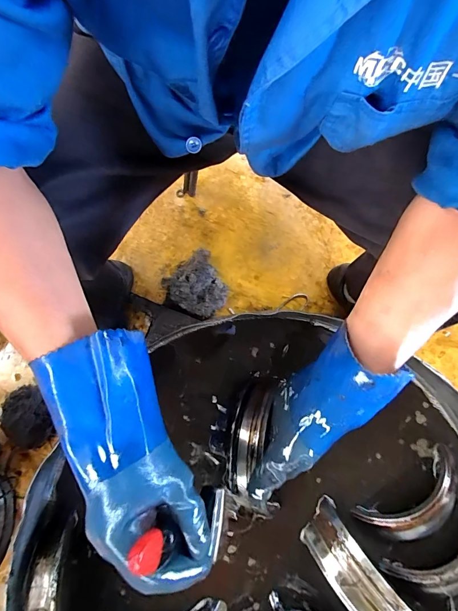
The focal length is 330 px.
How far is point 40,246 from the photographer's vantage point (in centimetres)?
25.9

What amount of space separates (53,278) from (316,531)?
0.431 meters

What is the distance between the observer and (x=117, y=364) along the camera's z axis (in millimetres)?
268

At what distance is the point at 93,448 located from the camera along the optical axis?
26.1 centimetres

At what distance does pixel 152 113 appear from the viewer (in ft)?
1.249

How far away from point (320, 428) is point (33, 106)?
0.377 m

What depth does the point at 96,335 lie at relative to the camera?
10.42 inches

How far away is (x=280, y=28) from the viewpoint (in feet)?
0.624

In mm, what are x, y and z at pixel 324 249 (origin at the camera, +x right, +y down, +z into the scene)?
(248, -151, 865)

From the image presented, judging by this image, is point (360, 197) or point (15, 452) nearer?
point (360, 197)

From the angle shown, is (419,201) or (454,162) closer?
(454,162)

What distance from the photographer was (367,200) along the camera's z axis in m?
0.416

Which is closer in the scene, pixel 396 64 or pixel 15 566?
pixel 396 64

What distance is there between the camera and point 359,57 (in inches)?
8.39

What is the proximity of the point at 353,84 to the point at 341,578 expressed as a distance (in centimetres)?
49.7

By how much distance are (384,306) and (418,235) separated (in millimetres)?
71

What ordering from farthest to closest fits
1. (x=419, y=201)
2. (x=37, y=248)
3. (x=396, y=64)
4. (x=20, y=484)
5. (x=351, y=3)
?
1. (x=20, y=484)
2. (x=419, y=201)
3. (x=37, y=248)
4. (x=396, y=64)
5. (x=351, y=3)

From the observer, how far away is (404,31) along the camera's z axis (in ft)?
0.642

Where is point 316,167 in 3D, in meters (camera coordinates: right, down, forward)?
(0.123, -0.197, 0.461)

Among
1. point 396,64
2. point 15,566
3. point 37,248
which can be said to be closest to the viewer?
point 396,64

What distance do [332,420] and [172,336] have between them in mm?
225

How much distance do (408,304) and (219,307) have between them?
0.529 metres

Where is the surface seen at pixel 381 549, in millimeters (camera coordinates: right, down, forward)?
(205, 328, 471)
